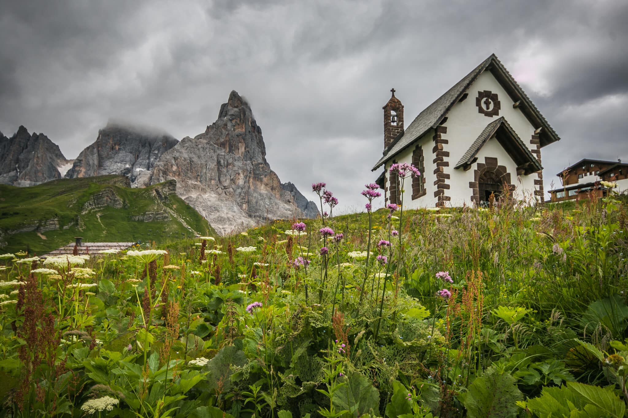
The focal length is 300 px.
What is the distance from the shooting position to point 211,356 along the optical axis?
2.22 meters

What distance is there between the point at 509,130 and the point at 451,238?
15.6 meters

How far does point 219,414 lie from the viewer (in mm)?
1603

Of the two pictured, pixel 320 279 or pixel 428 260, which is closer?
pixel 320 279

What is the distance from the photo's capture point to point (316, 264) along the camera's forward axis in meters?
3.29

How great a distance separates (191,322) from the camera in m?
2.91

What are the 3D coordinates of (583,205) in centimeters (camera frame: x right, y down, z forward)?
(349, -4, 391)

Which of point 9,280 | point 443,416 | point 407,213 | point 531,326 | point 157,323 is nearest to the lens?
point 443,416

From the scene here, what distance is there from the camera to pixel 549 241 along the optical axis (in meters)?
3.31

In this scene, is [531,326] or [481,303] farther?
[531,326]

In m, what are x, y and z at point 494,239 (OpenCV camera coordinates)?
(2.21, 0.37, 3.69)

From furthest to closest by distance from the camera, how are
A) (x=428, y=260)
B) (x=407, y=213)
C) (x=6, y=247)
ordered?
(x=6, y=247)
(x=407, y=213)
(x=428, y=260)

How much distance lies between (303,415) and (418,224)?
557 cm

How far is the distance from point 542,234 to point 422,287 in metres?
1.65

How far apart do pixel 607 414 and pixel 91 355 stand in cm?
282

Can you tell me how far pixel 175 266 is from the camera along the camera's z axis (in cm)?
305

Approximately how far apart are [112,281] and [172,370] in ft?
13.0

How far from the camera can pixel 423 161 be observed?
60.6 ft

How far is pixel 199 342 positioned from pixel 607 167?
8200 centimetres

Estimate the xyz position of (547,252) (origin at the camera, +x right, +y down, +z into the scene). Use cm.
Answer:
(251, 46, 325)

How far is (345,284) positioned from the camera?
2400 millimetres

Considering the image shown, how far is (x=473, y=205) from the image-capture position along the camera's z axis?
688cm

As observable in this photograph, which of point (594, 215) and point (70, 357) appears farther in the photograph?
point (594, 215)
